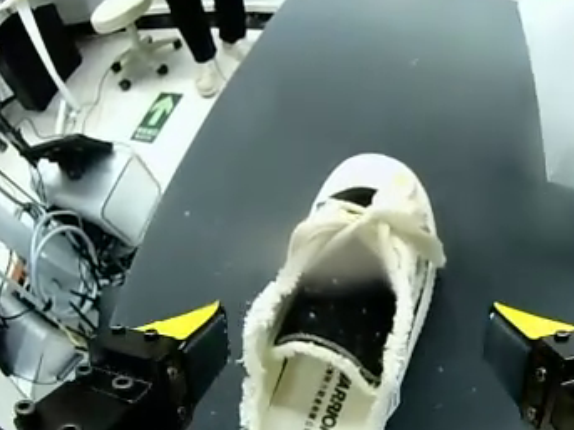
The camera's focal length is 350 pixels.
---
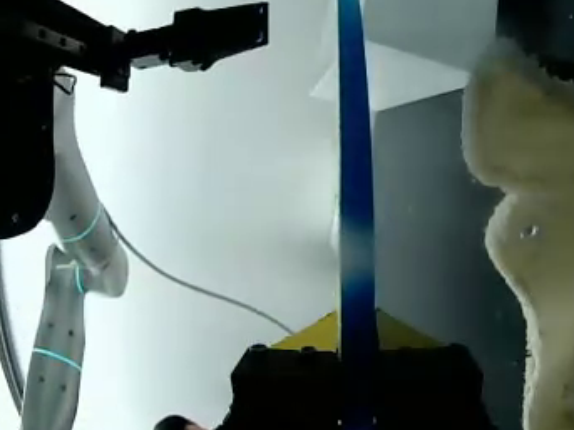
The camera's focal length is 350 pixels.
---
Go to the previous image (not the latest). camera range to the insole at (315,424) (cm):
20
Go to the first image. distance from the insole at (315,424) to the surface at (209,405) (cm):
8
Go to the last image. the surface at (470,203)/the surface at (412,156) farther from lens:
surface at (412,156)
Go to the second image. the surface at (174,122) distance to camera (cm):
147
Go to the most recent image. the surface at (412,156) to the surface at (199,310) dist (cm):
134
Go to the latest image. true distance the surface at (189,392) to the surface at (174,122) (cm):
132
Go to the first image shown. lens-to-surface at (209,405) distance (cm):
23
